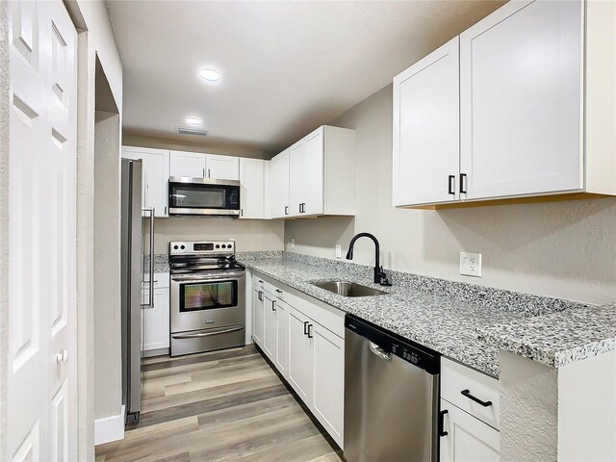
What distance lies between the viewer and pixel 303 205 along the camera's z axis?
297 cm

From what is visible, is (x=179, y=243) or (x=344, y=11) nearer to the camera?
(x=344, y=11)

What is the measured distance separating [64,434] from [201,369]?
6.71ft

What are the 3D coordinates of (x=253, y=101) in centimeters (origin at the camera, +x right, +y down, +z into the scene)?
(-45, -108, 267)

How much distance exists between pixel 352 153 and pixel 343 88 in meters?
0.55

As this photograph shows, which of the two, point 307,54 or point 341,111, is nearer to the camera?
point 307,54

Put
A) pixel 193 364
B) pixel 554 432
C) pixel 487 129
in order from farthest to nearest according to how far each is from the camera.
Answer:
pixel 193 364 > pixel 487 129 > pixel 554 432

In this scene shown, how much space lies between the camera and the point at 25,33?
711 mm

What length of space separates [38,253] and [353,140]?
237 centimetres

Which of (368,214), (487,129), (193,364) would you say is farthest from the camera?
(193,364)

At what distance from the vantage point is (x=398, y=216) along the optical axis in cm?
226

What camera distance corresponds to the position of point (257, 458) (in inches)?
71.9

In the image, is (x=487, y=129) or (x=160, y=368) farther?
(x=160, y=368)

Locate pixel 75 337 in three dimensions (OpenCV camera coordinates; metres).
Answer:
(-0.83, 0.38, 1.14)

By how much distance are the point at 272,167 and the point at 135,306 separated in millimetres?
2177

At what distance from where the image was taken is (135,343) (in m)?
2.20

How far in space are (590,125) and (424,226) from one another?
107 centimetres

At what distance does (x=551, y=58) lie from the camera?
1.09 m

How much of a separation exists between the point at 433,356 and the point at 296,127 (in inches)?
108

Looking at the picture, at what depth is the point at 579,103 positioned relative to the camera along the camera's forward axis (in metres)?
1.02

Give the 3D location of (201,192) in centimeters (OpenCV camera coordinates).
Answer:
(-117, -42, 353)

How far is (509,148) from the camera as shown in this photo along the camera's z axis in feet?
4.06

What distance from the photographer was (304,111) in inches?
114
